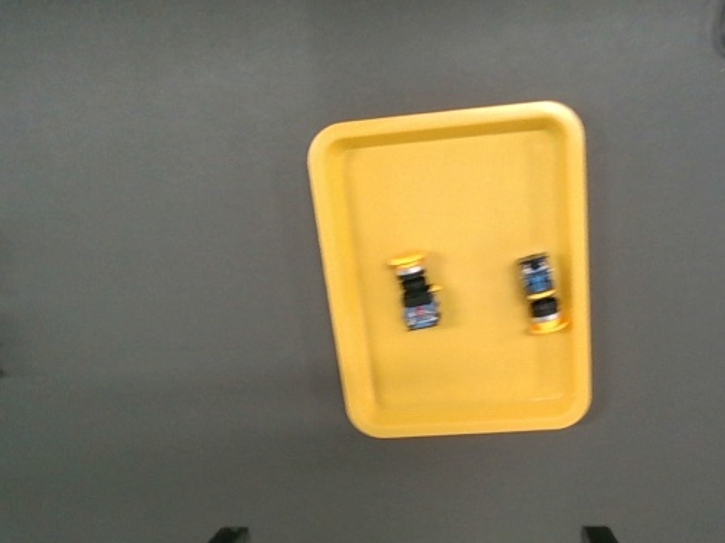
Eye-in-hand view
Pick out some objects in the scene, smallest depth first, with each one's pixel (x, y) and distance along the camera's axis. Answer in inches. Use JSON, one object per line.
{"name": "small toy figure", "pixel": [546, 318], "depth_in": 22.6}
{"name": "yellow plastic tray", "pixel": [479, 191], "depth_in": 22.7}
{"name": "small toy figure", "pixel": [421, 304], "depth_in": 23.1}

